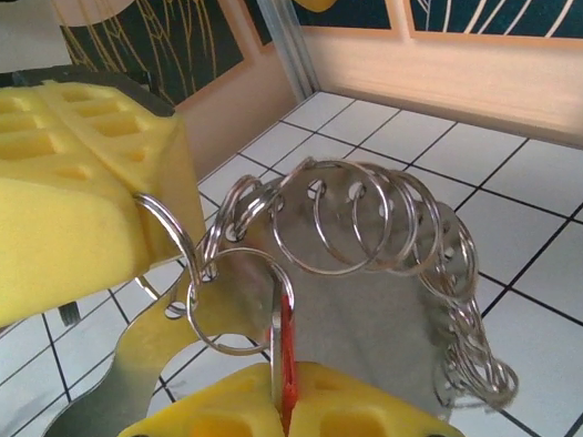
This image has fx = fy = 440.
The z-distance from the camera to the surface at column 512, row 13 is 18.9 inches.
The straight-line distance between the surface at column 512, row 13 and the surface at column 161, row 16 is 19.4 inches.
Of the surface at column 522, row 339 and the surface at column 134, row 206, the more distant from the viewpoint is the surface at column 522, row 339.
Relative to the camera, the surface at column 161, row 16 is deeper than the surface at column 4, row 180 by 23.9 inches.
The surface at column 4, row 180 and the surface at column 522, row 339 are 15.5 inches apart.
